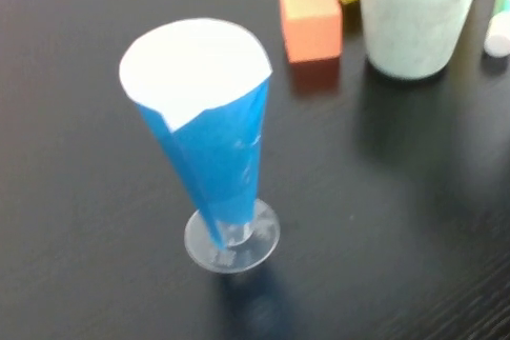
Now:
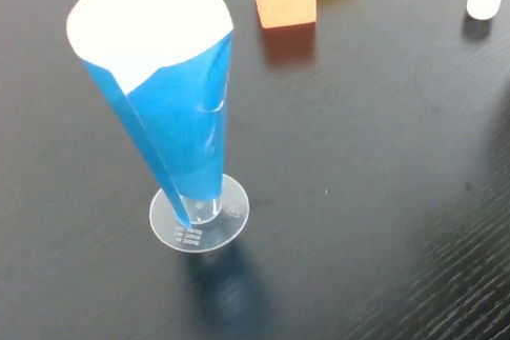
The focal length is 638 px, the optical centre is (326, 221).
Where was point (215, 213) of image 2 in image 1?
[247, 236]
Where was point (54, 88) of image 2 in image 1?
[95, 116]
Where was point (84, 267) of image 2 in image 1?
[124, 285]
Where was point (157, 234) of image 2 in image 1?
[191, 255]
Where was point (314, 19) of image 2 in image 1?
[339, 54]
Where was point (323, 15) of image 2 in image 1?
[347, 49]
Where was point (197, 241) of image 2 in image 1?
[230, 262]
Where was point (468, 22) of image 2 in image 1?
[486, 58]
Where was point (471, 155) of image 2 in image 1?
[490, 184]
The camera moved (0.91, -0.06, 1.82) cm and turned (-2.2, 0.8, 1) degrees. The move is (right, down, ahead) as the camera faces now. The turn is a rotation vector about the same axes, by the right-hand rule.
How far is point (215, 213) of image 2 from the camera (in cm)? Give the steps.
Match in image 1: (247, 236)
Lens distortion: small
Without the rotation = (247, 236) rotated by (2.2, -0.8, -1) degrees = (238, 213)
Parallax in x = 238 - 215 = 23 px
Pixels from centre = 238 - 326 = -88 px
Depth = (focal length · move right - pixels from centre · move ahead) / parallax = (638 · 0.91 - (-88) · 1.82) / 23 = (580.58 - (-160.16)) / 23 = 740.74 / 23 = 32.2 cm
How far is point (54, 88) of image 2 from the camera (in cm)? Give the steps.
Match in image 1: (95, 116)
Lens distortion: small
Without the rotation = (95, 116) rotated by (2.2, -0.8, -1) degrees = (81, 94)
Parallax in x = 81 - 54 = 27 px
Pixels from centre = 81 - 326 = -245 px
Depth = (focal length · move right - pixels from centre · move ahead) / parallax = (638 · 0.91 - (-245) · 1.82) / 27 = (580.58 - (-445.9)) / 27 = 1026.48 / 27 = 38.0 cm
